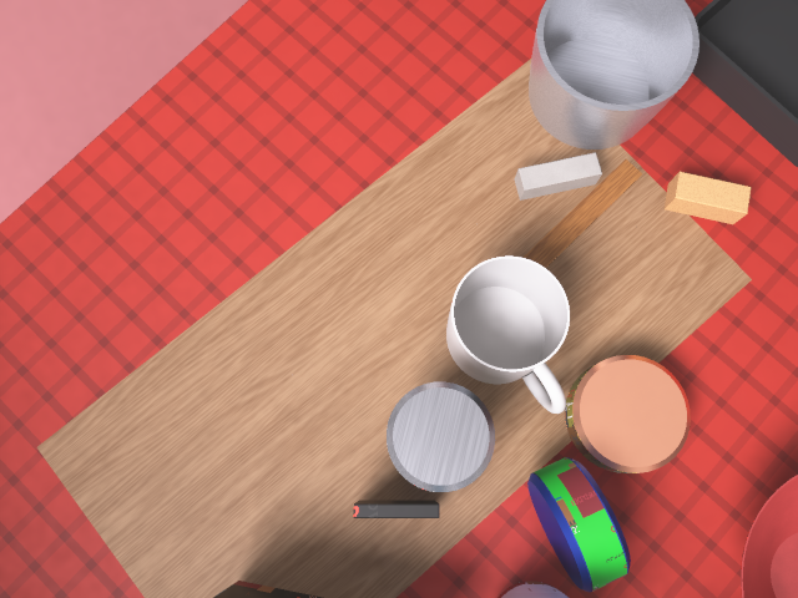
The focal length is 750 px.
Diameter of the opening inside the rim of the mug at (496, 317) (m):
0.08
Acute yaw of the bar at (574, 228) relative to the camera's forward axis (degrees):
47
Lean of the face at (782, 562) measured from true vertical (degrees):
90
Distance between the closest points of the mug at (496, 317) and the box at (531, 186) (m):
0.07
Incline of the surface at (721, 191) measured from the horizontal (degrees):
0
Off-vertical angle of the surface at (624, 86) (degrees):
90
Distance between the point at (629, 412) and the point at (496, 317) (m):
0.12
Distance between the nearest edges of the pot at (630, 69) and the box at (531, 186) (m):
0.01
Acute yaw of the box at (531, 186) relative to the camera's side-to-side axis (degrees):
12
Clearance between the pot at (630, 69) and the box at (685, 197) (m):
0.05
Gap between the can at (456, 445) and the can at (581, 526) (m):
0.04
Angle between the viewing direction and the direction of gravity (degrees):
13
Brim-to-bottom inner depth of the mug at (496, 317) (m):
0.08
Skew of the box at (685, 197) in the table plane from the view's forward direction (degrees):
75
